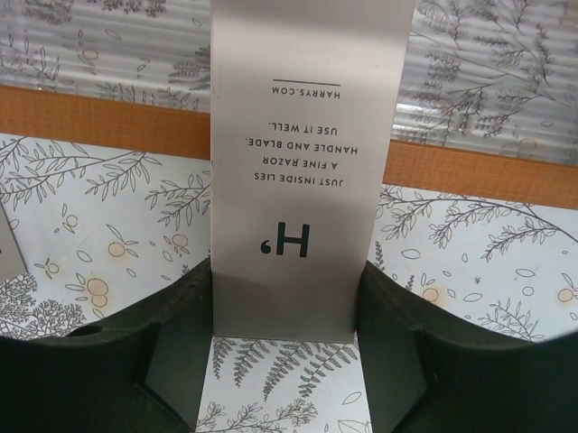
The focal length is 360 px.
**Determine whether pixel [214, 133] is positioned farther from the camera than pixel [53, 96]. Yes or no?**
no

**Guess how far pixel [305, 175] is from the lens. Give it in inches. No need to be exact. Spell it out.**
four inches

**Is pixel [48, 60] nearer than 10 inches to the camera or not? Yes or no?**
yes

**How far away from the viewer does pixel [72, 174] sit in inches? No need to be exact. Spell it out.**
seven inches

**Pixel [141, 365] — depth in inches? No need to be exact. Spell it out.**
three inches

